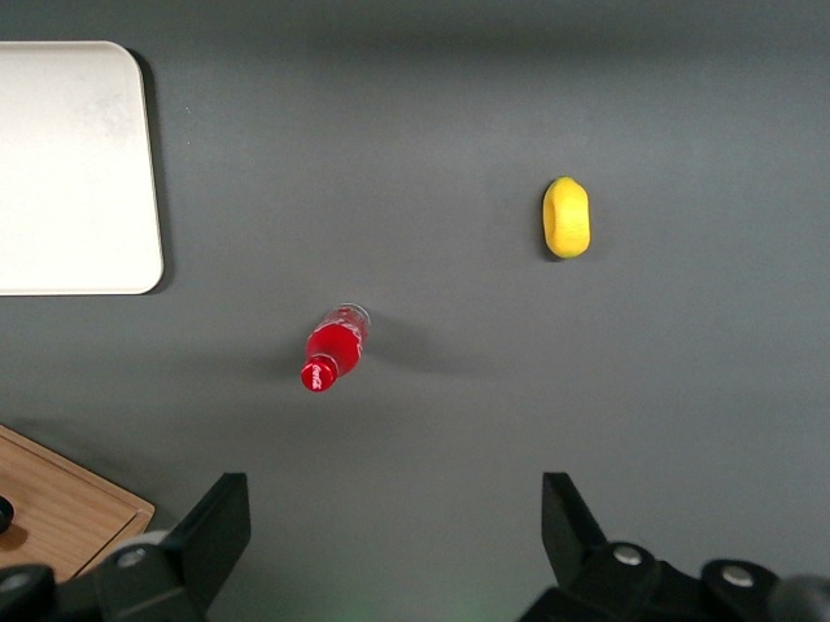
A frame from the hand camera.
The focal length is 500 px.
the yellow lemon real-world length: 9cm
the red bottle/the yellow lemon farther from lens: the yellow lemon
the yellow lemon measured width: 5cm
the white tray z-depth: 56cm
